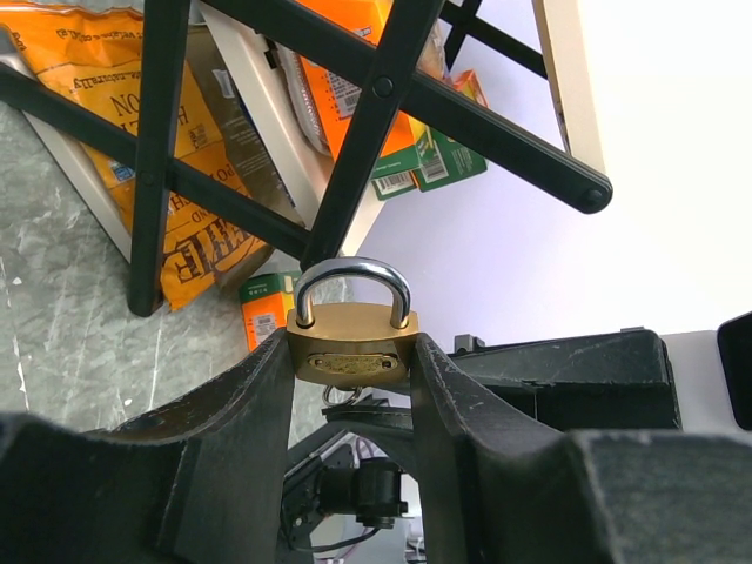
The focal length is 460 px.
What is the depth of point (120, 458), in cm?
4.4
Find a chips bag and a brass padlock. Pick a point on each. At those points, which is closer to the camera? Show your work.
Chips bag: at (82, 53), depth ≈ 38.9 cm
Brass padlock: at (350, 346), depth ≈ 12.0 cm
Compare the depths: 12.0 < 38.9
Closer: brass padlock
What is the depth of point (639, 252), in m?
0.74
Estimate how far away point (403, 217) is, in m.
0.89
